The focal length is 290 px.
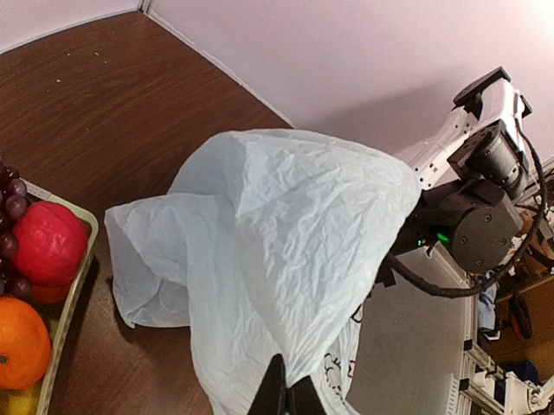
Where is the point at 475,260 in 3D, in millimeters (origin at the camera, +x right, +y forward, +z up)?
(154, 199, -36)

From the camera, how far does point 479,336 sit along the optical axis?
0.85 metres

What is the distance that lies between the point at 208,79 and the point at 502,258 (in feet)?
1.98

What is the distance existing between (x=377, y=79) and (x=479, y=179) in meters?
0.39

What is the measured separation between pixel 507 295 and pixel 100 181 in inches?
115.66

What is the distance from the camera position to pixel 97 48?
1.450 ft

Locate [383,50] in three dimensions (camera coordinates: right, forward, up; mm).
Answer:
(199, 497, 331)

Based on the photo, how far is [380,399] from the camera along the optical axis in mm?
405

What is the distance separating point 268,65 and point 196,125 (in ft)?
0.84

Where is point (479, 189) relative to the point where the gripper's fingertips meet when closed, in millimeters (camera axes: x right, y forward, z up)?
(172, 126, 76)

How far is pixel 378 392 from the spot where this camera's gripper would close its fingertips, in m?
0.43

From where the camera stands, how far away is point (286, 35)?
1.810 feet

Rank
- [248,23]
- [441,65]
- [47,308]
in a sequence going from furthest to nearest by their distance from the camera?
[248,23]
[441,65]
[47,308]

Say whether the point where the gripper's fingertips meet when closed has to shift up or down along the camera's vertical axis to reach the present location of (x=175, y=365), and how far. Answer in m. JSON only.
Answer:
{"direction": "down", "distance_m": 0.120}

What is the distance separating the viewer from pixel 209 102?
1.740ft

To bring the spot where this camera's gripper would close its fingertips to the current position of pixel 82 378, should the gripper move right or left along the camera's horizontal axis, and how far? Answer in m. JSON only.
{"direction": "left", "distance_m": 0.218}

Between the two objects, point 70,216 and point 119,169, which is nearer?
point 70,216

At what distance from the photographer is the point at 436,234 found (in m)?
0.25

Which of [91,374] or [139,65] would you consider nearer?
[91,374]

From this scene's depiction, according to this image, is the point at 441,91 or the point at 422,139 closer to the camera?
the point at 441,91

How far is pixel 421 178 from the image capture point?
42.9cm

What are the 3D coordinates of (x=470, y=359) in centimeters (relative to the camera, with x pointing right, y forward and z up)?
(48.4, 59.0, -37.4)

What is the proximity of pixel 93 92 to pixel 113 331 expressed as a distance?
1.271 feet

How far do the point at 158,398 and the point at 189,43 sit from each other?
71.5cm

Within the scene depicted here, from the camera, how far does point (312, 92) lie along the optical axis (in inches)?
24.25

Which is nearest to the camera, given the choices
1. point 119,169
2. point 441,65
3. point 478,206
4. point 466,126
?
point 478,206

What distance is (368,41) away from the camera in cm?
49.7
